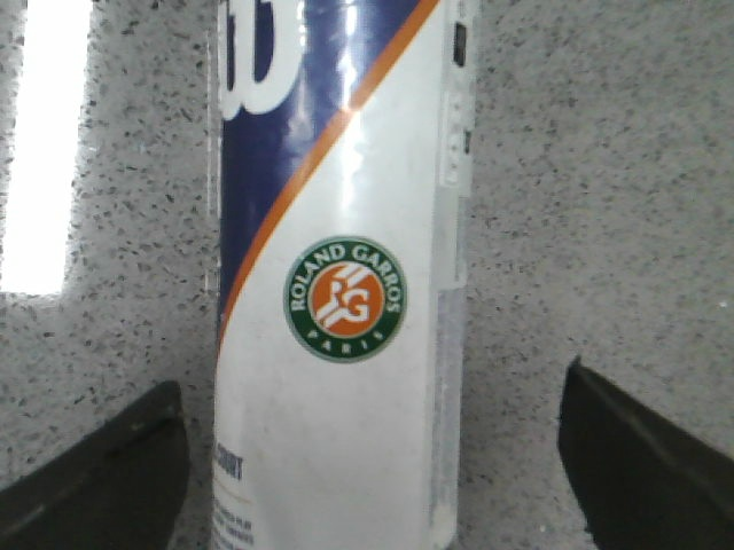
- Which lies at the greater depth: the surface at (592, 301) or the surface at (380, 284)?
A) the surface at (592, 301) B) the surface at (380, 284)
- A
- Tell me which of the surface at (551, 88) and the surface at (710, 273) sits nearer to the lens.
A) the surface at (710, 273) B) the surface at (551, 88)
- B
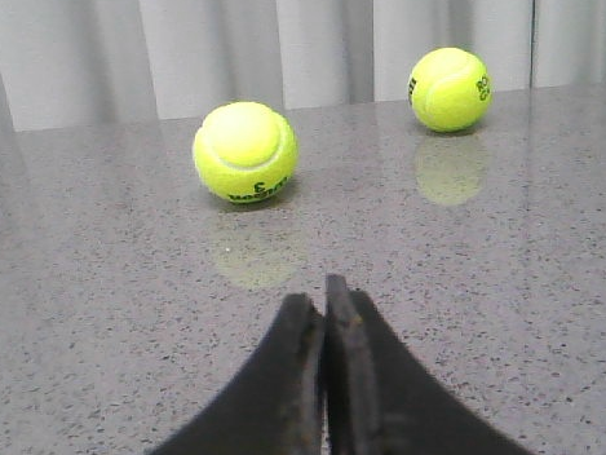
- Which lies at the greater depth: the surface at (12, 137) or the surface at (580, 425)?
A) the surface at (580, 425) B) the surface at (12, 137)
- B
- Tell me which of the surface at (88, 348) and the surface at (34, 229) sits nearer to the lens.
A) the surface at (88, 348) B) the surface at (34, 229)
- A
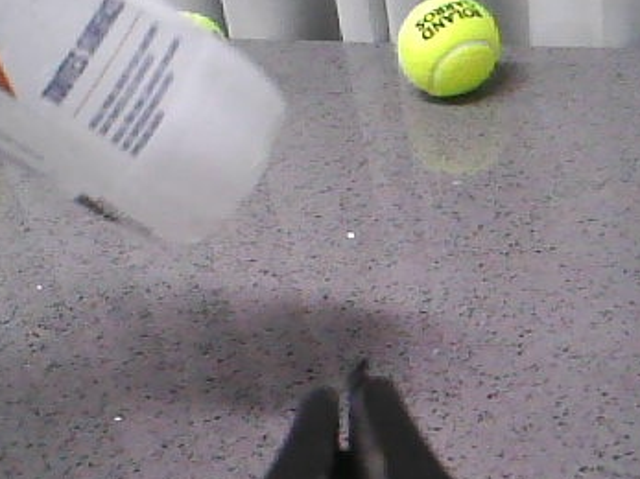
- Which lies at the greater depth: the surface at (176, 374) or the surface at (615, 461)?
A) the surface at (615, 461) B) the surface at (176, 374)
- B
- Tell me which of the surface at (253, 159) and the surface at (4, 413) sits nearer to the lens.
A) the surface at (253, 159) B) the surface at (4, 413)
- A
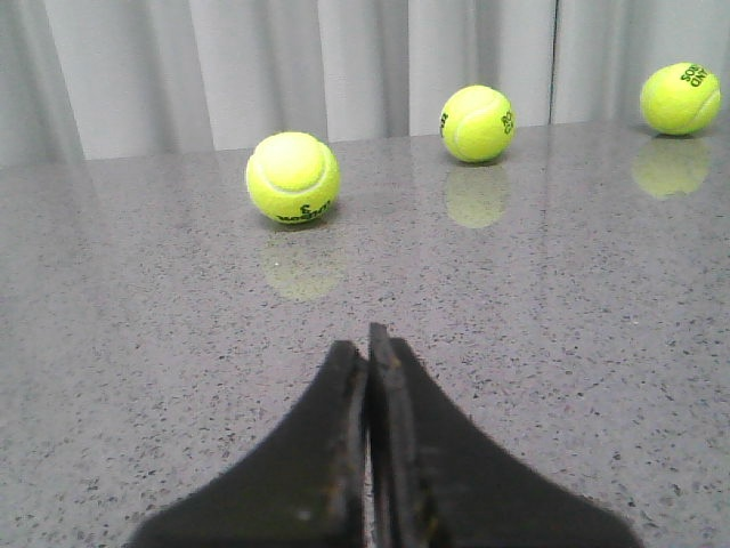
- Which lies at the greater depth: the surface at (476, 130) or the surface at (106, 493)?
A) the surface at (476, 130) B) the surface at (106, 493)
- A
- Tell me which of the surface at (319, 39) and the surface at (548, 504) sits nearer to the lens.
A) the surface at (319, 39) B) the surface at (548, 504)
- B
